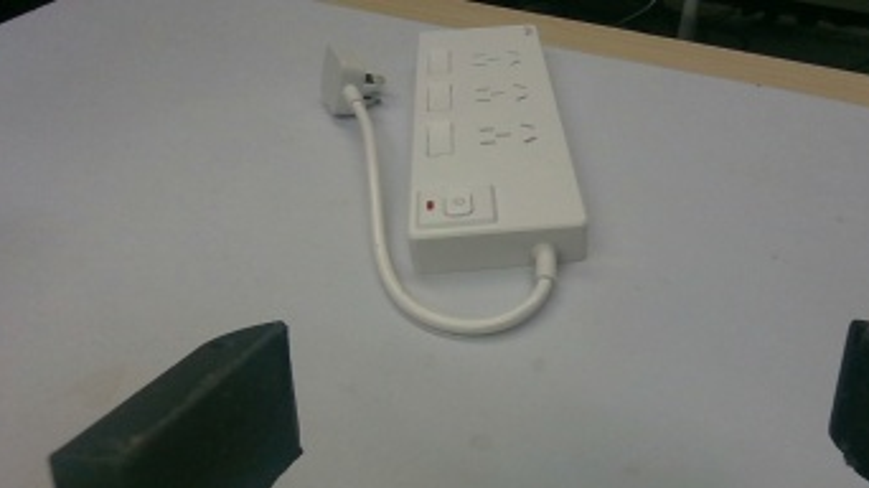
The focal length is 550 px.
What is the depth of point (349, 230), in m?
0.298
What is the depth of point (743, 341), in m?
0.245
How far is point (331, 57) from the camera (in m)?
0.356
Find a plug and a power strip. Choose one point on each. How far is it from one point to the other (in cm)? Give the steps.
Plug: at (344, 74), depth ≈ 34.5 cm
Power strip: at (494, 184), depth ≈ 28.0 cm
Offset across the image ≈ 12.7 cm
Depth offset = 34.5 − 28.0 = 6.5 cm
Total distance = √(offset across the image² + depth offset²) = √(12.7² + 6.5²) = 14.3 cm
